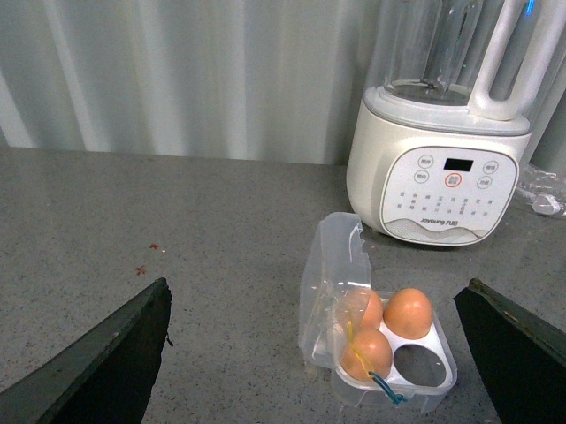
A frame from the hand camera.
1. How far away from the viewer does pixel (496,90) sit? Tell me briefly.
The camera is 421 mm from pixel (496,90).
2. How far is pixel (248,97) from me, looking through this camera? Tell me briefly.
Looks like 634 mm.
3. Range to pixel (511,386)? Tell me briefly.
It's about 81 mm away.
